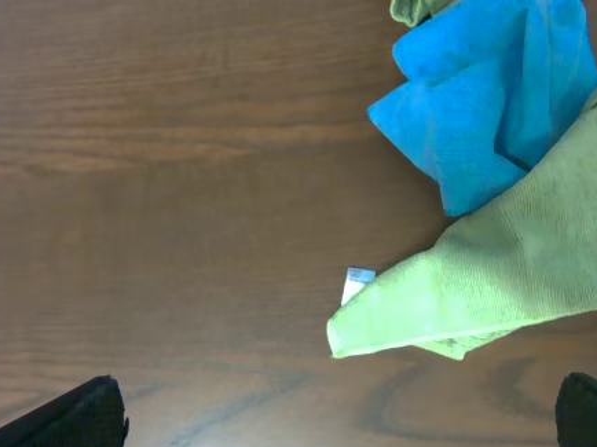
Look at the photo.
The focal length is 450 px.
### Sideways distance, fingertips to the cloth at column 497, row 63?
0.114 m right

### In this picture, the tag is left of the gripper or right?
Right

### How far ahead of your fingertips is the tag, counting only the way the gripper faces?
0.225 m

### The cloth at column 497, row 63: how far in front of the fingers, along the direction the hand points?
0.266 m

